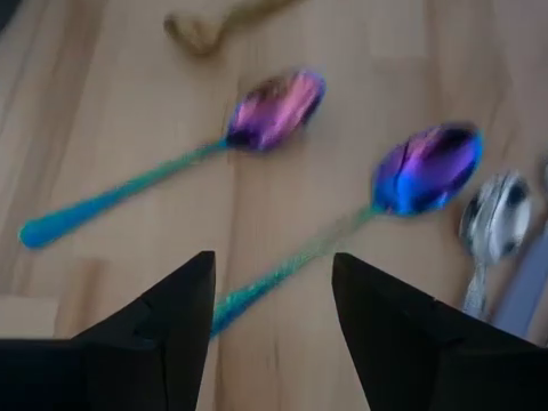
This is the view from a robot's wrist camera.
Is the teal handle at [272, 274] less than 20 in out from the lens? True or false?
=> true
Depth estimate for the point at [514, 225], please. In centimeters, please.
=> 21.5 cm
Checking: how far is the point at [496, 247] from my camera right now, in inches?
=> 8.3 in
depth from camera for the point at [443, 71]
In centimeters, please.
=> 26.4 cm
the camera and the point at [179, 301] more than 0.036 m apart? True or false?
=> true
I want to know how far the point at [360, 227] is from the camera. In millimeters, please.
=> 221 mm
